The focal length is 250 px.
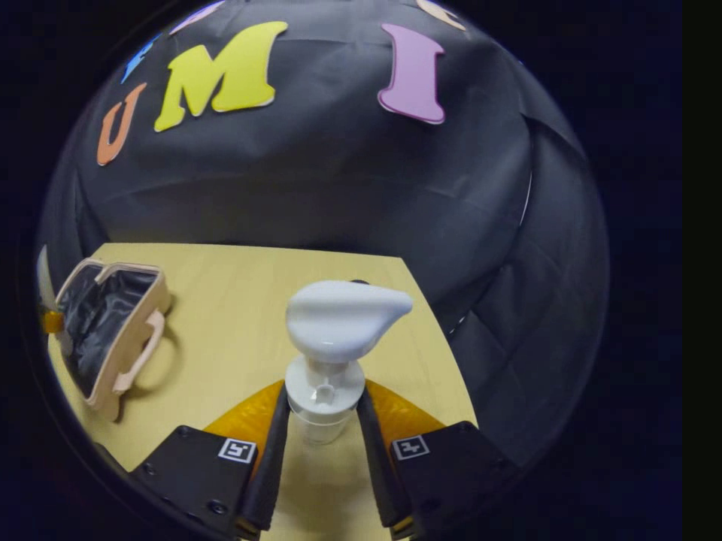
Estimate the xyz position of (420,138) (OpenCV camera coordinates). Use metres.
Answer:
(0.140, -0.321, 0.429)

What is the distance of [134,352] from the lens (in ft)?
0.65

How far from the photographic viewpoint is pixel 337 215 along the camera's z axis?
0.52m

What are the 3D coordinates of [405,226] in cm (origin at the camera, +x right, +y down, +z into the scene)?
(11.1, -12.0, 56.1)

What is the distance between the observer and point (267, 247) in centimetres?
54.0

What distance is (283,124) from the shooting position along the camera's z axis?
0.36 meters

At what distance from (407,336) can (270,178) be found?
1.432 feet

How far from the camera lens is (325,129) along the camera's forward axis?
38.3cm

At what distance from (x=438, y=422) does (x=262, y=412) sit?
0.08m

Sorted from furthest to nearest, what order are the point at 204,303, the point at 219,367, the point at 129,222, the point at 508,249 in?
the point at 508,249 > the point at 129,222 > the point at 204,303 > the point at 219,367

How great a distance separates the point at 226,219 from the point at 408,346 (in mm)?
493

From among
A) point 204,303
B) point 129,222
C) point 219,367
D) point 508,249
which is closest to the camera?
point 219,367

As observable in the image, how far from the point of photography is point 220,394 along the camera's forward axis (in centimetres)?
22.4

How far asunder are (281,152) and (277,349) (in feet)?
1.35

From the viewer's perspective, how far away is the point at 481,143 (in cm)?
46.2

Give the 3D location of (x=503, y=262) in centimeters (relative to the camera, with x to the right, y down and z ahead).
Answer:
(48.3, -3.2, 69.3)

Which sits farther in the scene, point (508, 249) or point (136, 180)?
point (508, 249)

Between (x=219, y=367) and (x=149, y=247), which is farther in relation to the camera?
(x=149, y=247)

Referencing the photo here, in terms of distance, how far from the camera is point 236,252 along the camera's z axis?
501 millimetres

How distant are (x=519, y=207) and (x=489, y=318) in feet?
1.43

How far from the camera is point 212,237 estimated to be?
1.649ft

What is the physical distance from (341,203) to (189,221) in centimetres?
38.3

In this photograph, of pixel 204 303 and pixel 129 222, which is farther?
pixel 129 222
